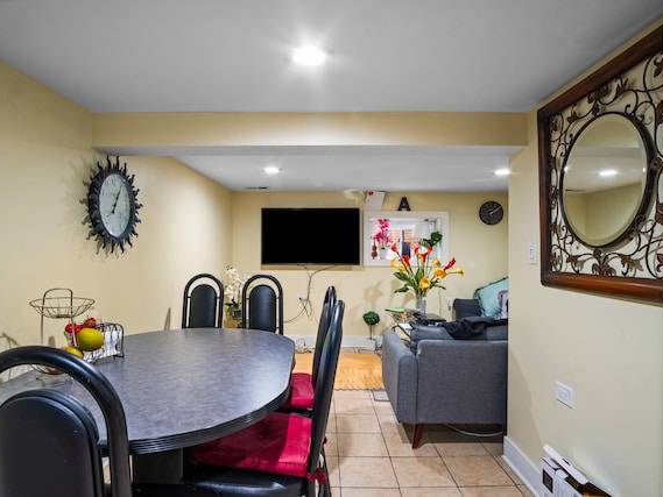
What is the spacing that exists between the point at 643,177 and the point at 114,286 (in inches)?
115

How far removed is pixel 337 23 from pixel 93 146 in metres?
1.74

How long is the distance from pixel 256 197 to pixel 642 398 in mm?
4731

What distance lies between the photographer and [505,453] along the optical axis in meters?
2.41

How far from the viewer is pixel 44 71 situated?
5.60 feet

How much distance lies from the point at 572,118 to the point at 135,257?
289 centimetres

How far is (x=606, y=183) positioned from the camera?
1597 millimetres

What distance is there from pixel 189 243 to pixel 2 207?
2.08 meters

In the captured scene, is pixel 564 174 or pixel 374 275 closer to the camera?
pixel 564 174

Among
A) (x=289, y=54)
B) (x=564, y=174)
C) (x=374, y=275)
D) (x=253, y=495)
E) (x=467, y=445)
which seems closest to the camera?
(x=253, y=495)

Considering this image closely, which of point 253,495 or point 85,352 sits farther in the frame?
point 85,352

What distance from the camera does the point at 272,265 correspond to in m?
5.31

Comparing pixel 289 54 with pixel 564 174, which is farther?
pixel 564 174

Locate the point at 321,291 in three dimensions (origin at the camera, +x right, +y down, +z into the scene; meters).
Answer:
(-0.16, 0.63, 5.28)

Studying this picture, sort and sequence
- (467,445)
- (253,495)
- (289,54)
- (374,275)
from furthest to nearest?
(374,275), (467,445), (289,54), (253,495)

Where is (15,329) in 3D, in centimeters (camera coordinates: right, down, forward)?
(-149, 39, 169)

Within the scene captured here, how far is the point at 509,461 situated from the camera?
234 centimetres

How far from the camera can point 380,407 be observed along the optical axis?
314cm

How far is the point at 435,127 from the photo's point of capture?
7.31ft

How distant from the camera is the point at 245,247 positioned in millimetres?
5349

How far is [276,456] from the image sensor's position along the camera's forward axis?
1281 mm

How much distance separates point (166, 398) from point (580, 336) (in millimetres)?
1825

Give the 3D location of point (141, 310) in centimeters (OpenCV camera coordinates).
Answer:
(-147, 48, 279)
